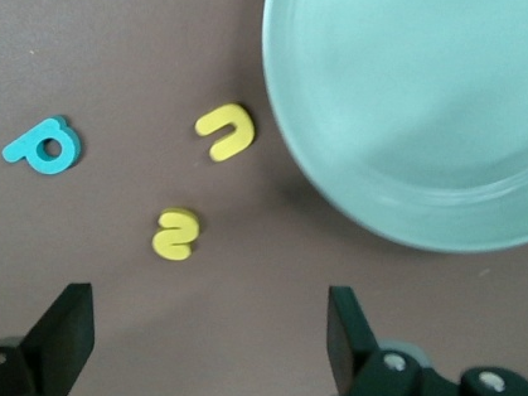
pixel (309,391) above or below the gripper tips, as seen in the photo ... below
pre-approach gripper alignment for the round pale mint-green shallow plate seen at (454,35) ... 0.110m right; 0.095m up
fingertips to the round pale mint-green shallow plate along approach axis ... 0.078m
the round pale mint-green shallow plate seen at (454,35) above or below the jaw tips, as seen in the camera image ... above
